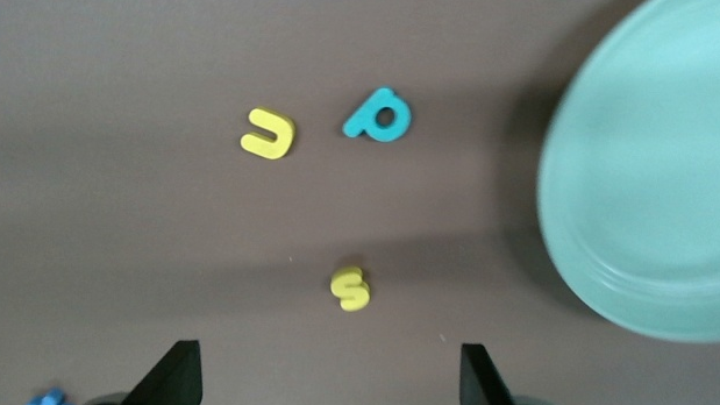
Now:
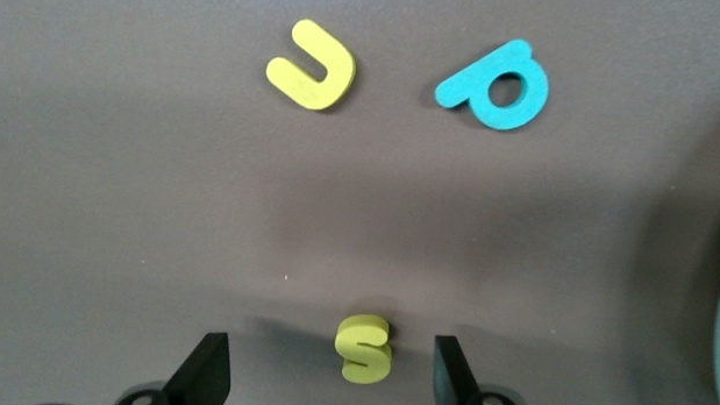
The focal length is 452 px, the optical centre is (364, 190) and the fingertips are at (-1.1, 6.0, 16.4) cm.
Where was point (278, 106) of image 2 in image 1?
[253, 160]
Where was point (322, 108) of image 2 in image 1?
[281, 156]
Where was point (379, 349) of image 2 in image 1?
[359, 286]
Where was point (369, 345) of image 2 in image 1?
[352, 285]
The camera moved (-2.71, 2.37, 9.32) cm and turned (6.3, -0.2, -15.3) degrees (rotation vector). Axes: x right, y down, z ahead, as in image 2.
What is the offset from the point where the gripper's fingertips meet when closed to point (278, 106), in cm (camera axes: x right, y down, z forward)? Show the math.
Same point in image 1: (253, 160)
Lens distortion: small
Corrected for the turn = (253, 160) rotated by (-6.3, 0.2, 15.3) degrees = (260, 181)
Parallax in y = 181 − 106 = 75 px
Pixels from centre = 181 − 190 = -9 px
Depth = (focal length × move down − pixels from centre × move ahead) ÷ parallax = (452 × 2.37 − (-9) × 9.32) ÷ 75 = (1071.24 − (-83.88)) ÷ 75 = 1155.12 ÷ 75 = 15.4 cm
Right of the camera = (x − centre x) × depth ÷ focal length = (278 − 364) × 15.4 ÷ 452 = -2.9 cm
Down from the camera = (y − centre y) × depth ÷ focal length = (106 − 190) × 15.4 ÷ 452 = -2.9 cm
From the fingertips = (right, down, depth) − fingertips = (-2.9, -2.9, 15.4) − (-1.1, 6.0, 16.4) = (-1.8, -8.9, -1.0) cm
Between the fingers? no
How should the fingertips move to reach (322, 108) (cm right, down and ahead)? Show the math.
Same point in image 1: (281, 156)
Lens distortion: small
Corrected for the turn = (281, 156) rotated by (-6.3, 0.2, 15.3) degrees = (288, 185)
Parallax in y = 185 − 108 = 77 px
Pixels from centre = 185 − 190 = -5 px
Depth = (focal length × move down − pixels from centre × move ahead) ÷ parallax = (452 × 2.37 − (-5) × 9.32) ÷ 77 = (1071.24 − (-46.6)) ÷ 77 = 1117.84 ÷ 77 = 14.5 cm
Right of the camera = (x − centre x) × depth ÷ focal length = (322 − 364) × 14.5 ÷ 452 = -1.3 cm
Down from the camera = (y − centre y) × depth ÷ focal length = (108 − 190) × 14.5 ÷ 452 = -2.6 cm
From the fingertips = (right, down, depth) − fingertips = (-1.3, -2.6, 14.5) − (-1.1, 6.0, 16.4) = (-0.2, -8.6, -1.9) cm
Between the fingers? no
